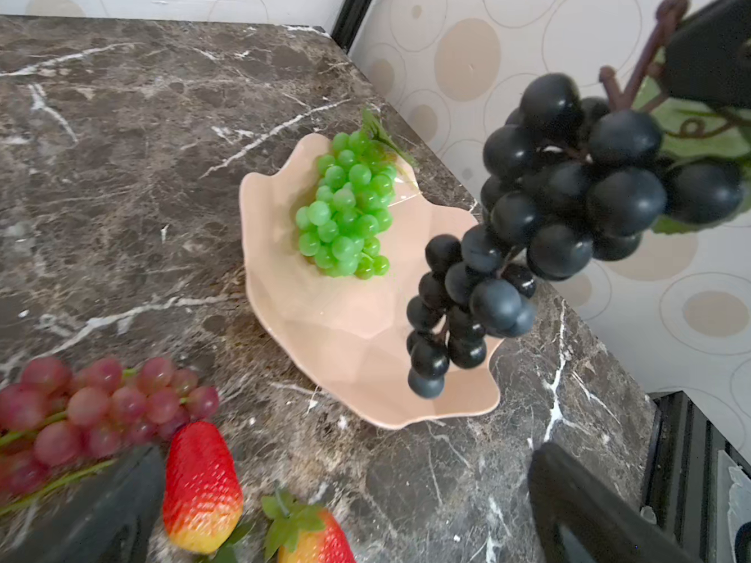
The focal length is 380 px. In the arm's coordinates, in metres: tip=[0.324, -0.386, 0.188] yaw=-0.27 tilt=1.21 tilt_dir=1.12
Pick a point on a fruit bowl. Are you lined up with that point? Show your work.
Fruit bowl: at (335, 321)
Spot straight below the gripper: (219, 535)
Error right in the picture ≈ 0.073 m
Error up in the picture ≈ 0.145 m
Picture right, in the arm's axes = (cos(yaw), sin(yaw)) = (cos(-0.27), sin(-0.27)) = (0.964, -0.267)
Picture up, in the arm's axes = (-sin(yaw), cos(yaw)) = (0.267, 0.964)
Move = error right × picture right + error up × picture up = 0.073 × (0.964, -0.267) + 0.145 × (0.267, 0.964) = (0.109, 0.120) m
New position = tip + move = (0.324, -0.386) + (0.109, 0.120) = (0.433, -0.266) m
Distance to move = √(0.109² + 0.120²) = 0.162 m
Lined up (within 0.02 m)? 0.162 ≥ 0.02, so no
